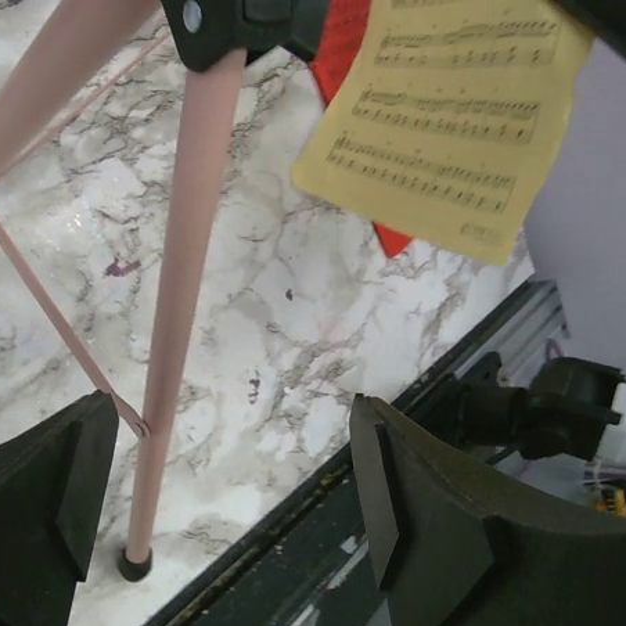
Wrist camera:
**To stack the page @ x=438, y=139 on top of the pink leg @ x=83, y=33, which way across the picture must the page @ x=438, y=139 be moved, left or right?**
left

**With only leftward moves allowed in the camera's view, which of the pink leg @ x=83, y=33 or the page @ x=438, y=139 should be moved to close the gap between them?**
the page

**Would the lens need a longer focus distance for the pink leg @ x=83, y=33 than for the page @ x=438, y=139?**
no

**Cutting a taut straight cable from the camera to each object, which object, the pink leg @ x=83, y=33 or the page @ x=438, y=139, gets the shorter cable?**
the pink leg

